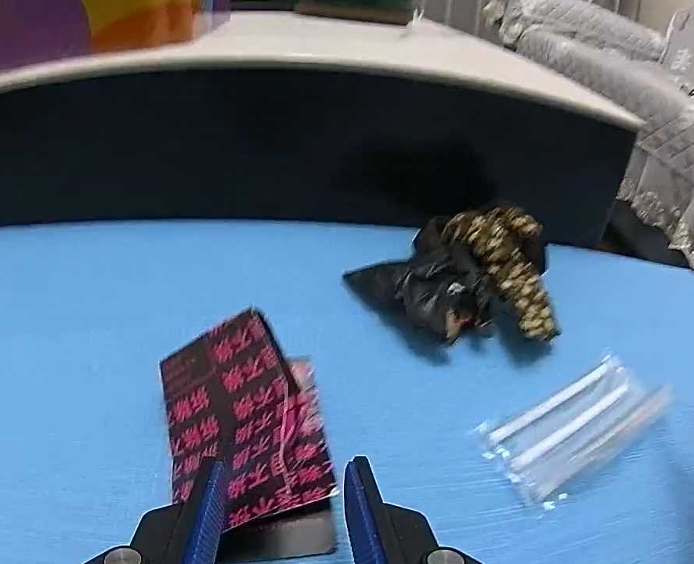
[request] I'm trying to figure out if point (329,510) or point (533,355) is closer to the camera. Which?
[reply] Point (329,510).
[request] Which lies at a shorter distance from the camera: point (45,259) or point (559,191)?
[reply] Point (45,259).
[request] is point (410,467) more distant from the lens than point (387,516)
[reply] Yes.
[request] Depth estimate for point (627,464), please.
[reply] 17.2 cm.
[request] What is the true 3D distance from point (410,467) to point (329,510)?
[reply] 3.5 cm.
